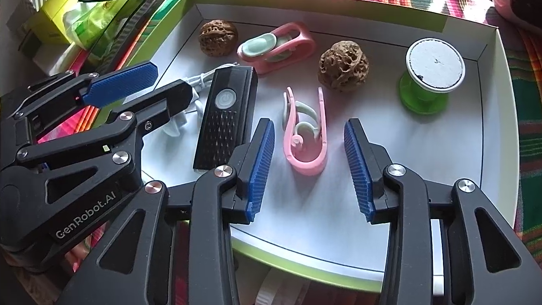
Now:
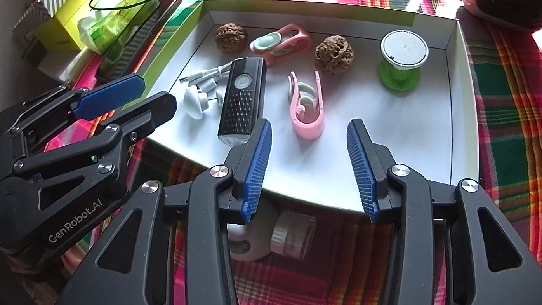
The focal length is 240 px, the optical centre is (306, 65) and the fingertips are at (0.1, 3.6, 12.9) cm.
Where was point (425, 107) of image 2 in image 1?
[453, 136]
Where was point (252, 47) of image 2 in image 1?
[240, 52]
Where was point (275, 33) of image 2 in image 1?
[270, 35]
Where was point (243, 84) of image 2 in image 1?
[225, 103]
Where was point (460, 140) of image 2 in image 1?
[492, 179]
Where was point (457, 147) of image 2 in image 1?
[487, 188]
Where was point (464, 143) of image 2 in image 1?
[497, 184]
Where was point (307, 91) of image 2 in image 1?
[307, 113]
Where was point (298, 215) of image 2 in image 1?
[288, 279]
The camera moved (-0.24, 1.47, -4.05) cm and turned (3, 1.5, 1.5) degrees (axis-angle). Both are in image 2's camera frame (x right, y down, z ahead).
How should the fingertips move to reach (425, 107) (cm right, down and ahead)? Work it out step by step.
Same point in image 1: (453, 136)
Lens distortion: too large to triangulate
Depth by eye ≈ 15.6 cm
Right of the camera ≈ 8.6 cm
Down from the camera ≈ 3.0 cm
From the fingertips = (right, down, depth) − fingertips = (8.6, 3.0, 15.6) − (0.1, 3.6, 12.9) = (8.5, -0.6, 2.7) cm
Between the fingers? no
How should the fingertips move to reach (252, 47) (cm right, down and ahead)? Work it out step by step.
Same point in image 1: (240, 52)
Lens distortion: small
Corrected for the turn = (240, 52) rotated by (-3, -1.5, -1.5) degrees = (233, 66)
Parallax in x = 233 − 252 = -19 px
Pixels from centre = 233 − 306 = -73 px
Depth = (focal length × move right − pixels from centre × move ahead) ÷ parallax = (240 × (-0.24) − (-73) × (-4.05)) ÷ (-19) = (-57.6 − 295.65) ÷ (-19) = -353.25 ÷ (-19) = 18.6 cm
Right of the camera = (x − centre x) × depth ÷ focal length = (252 − 306) × 18.6 ÷ 240 = -4.2 cm
Down from the camera = (y − centre y) × depth ÷ focal length = (47 − 65) × 18.6 ÷ 240 = -1.4 cm
From the fingertips = (right, down, depth) − fingertips = (-4.2, -1.4, 18.6) − (0.1, 3.6, 12.9) = (-4.3, -5.0, 5.7) cm
Between the fingers? no
